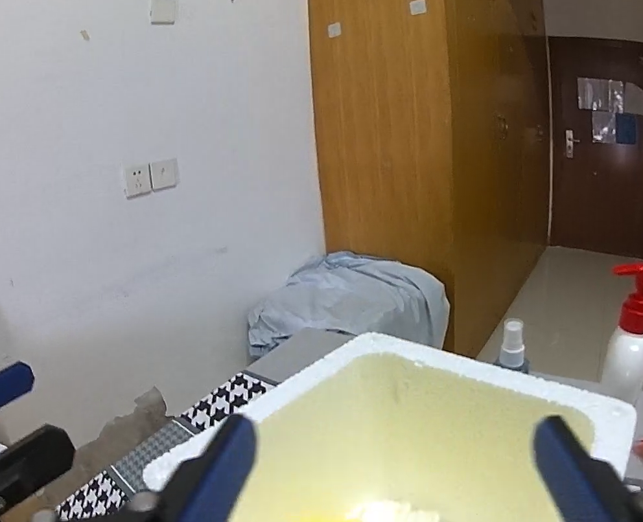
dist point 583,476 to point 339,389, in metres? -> 0.17
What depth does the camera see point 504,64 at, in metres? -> 1.75
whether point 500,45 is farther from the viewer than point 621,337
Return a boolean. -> true
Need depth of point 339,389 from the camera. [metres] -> 0.23
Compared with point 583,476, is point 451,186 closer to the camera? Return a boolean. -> false
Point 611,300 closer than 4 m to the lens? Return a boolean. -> true
